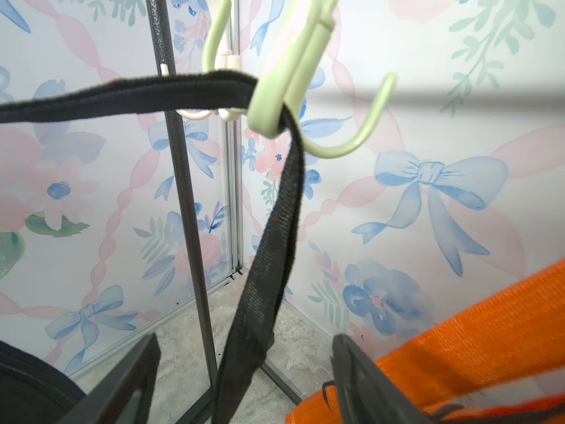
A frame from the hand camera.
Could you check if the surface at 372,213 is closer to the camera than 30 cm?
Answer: no
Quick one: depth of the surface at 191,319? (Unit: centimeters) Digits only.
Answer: 53.9
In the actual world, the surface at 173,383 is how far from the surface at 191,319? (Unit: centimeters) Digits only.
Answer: 13.4
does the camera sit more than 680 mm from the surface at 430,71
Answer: no
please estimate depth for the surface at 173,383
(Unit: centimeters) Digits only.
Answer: 42.2
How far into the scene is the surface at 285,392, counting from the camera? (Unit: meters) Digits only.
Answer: 0.443
